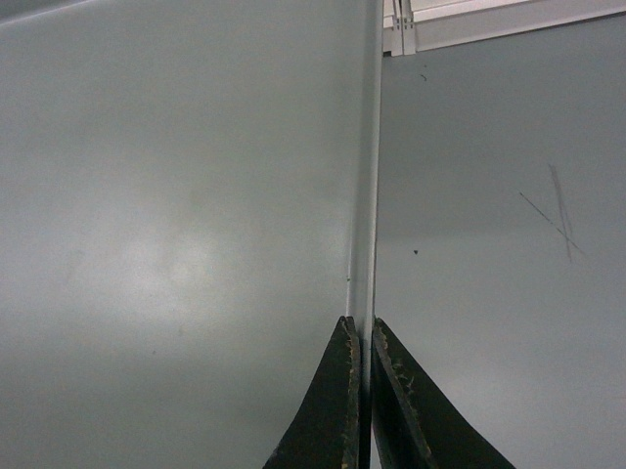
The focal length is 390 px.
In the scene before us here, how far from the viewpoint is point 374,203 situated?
120 millimetres

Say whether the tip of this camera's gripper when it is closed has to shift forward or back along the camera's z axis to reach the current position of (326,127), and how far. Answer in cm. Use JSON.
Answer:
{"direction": "forward", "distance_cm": 2.8}

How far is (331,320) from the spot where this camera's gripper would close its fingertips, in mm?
8

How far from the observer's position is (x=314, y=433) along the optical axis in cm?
6.3

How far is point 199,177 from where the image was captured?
13.6 centimetres

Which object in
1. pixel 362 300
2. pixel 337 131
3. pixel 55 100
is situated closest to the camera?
pixel 362 300

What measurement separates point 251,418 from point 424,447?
0.191 ft

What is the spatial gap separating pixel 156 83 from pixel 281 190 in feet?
0.260

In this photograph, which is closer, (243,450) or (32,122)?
(243,450)

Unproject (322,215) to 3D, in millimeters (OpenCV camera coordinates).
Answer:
(1, -8, 118)

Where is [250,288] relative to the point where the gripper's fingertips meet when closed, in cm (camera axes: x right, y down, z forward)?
(-3.0, -0.9, 1.5)

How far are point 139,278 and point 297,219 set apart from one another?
0.184 ft

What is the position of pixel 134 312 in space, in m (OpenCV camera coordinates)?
(-0.059, 0.022, 0.124)

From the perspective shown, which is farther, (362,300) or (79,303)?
(79,303)

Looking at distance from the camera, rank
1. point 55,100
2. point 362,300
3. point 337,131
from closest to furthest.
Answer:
1. point 362,300
2. point 337,131
3. point 55,100

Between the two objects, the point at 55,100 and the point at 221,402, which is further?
the point at 55,100

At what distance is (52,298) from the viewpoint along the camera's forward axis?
5.36 inches

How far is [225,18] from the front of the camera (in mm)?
163

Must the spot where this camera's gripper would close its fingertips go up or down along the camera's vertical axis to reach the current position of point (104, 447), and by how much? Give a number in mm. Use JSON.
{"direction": "down", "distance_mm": 37}

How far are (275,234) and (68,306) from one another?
0.252ft

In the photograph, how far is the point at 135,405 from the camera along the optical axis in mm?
114

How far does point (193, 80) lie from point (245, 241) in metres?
0.076

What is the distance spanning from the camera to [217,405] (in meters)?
0.108

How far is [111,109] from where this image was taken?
0.525ft

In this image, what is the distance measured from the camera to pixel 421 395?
0.072 m

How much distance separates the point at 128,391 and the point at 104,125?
10.6 centimetres

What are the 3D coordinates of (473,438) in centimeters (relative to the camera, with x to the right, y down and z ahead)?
(2.5, 3.2, 6.3)
